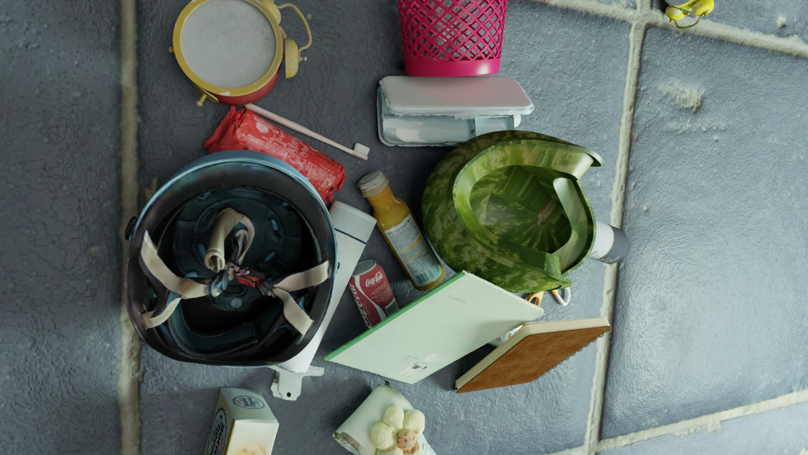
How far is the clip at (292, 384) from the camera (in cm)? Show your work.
Edges: (271, 368), (324, 368)
Actual size across the view ≈ 7.3 cm
Size in the image = 324 - 271 = 53 px
Focal length ≈ 580 px
Depth = focal length · actual size / size in the image = 580 · 7.3 / 53 = 79.9 cm
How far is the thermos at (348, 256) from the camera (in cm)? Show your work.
Edges: (357, 208), (285, 369)
Actual size across the view ≈ 23.7 cm
Size in the image = √((357 - 285)² + (369 - 208)²) = 176 px
Depth = focal length · actual size / size in the image = 580 · 23.7 / 176 = 78.1 cm
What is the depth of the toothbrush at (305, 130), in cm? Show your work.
Edges: (248, 103), (368, 155)
Actual size across the view ≈ 17.3 cm
Size in the image = √((368 - 248)² + (155 - 103)²) = 131 px
Depth = focal length · actual size / size in the image = 580 · 17.3 / 131 = 76.6 cm
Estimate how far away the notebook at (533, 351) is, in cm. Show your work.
Edges: (457, 392), (610, 327)
Actual size across the view ≈ 25.8 cm
Size in the image = √((610 - 457)² + (392 - 327)²) = 166 px
Depth = focal length · actual size / size in the image = 580 · 25.8 / 166 = 90.1 cm
